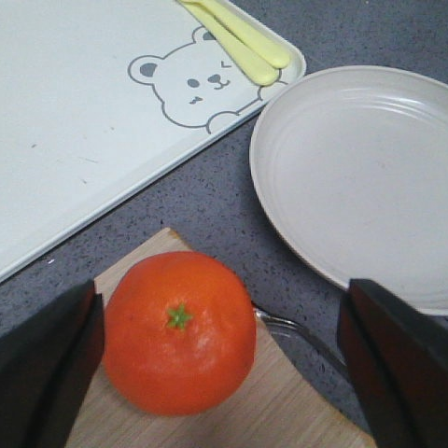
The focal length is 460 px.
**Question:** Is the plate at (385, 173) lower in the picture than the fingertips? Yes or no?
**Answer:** No

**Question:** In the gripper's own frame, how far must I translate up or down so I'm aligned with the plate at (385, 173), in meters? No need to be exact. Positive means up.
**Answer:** -0.02

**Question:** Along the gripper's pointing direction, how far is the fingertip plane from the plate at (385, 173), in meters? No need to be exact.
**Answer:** 0.22

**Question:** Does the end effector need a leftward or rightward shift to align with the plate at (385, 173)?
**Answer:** right

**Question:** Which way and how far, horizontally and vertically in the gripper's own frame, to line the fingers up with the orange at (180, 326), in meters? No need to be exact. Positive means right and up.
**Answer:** [-0.02, -0.04]

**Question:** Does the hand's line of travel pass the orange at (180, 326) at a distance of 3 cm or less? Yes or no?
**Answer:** No

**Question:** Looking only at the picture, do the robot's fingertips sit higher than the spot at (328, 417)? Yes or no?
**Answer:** Yes

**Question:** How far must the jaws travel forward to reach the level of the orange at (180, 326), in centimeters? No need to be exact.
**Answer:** 6

